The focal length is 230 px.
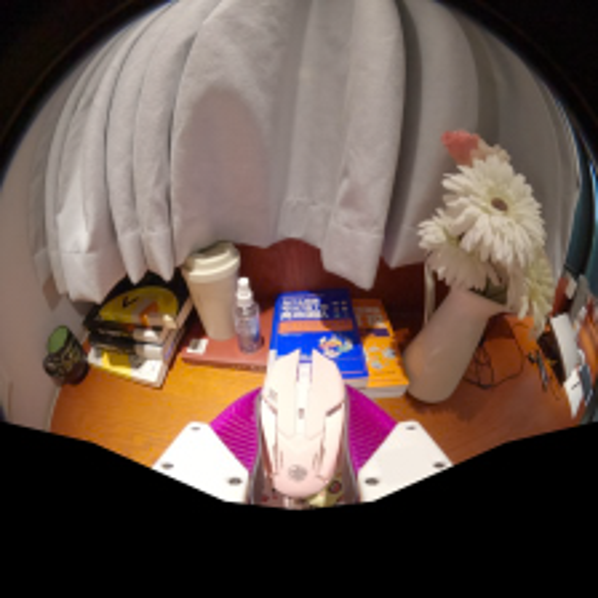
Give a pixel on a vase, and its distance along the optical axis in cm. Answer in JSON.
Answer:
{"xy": [444, 343], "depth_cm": 28.5}

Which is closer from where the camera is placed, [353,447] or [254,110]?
[353,447]

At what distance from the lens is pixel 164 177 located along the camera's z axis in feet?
0.64

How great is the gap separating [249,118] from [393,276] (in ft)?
1.28

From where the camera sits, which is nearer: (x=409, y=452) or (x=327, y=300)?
(x=409, y=452)

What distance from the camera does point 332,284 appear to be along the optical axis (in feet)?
1.53

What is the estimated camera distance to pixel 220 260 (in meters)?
0.30

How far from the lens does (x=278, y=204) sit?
33.4 centimetres

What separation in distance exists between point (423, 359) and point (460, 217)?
239mm

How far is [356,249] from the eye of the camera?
248 millimetres

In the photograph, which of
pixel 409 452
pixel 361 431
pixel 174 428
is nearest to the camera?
pixel 409 452

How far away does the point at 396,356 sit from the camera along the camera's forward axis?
366 mm

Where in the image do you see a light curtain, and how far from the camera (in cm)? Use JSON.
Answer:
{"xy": [268, 134], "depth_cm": 23.0}

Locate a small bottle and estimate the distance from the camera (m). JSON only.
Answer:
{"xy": [246, 313], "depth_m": 0.327}

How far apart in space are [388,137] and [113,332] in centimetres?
51.0

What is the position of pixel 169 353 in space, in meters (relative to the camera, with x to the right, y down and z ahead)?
(-0.228, 0.097, 0.356)

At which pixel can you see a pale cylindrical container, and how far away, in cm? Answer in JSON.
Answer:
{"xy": [212, 289], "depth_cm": 31.6}

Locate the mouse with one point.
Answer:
(303, 423)

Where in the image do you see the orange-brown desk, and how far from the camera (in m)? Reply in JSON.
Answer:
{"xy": [161, 407], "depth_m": 0.298}

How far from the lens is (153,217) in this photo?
210mm

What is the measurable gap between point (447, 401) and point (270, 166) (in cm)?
47.2

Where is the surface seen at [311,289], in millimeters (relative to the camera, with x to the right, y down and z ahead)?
(23, -17, 473)

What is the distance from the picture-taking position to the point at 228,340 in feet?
1.29
